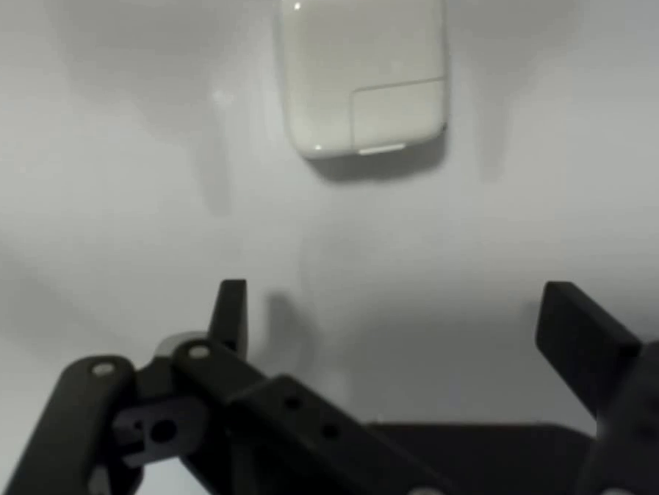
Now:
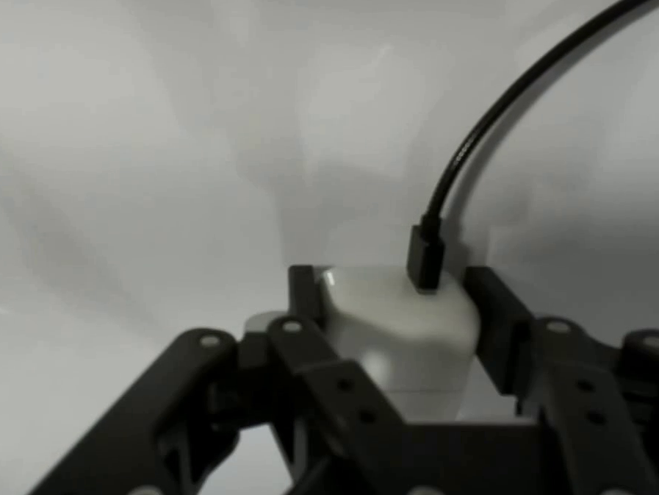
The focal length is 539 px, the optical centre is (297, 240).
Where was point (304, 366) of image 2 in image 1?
on the gripper
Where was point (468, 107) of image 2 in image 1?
out of view
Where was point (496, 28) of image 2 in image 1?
out of view
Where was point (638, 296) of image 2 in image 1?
[497, 64]
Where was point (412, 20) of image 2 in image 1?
out of view
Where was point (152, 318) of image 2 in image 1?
out of view
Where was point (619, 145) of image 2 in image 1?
out of view
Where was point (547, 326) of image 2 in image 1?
on the gripper
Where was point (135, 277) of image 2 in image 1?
out of view
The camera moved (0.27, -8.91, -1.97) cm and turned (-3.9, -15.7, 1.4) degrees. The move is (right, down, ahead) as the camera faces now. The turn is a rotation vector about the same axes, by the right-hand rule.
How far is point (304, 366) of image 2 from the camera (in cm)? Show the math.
Same point in image 1: it moves with the camera, so can't triangulate
Estimated depth ≈ 10.3 cm
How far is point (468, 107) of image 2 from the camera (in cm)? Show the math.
Same point in image 1: out of view, so can't triangulate
Estimated depth ≈ 15.5 cm
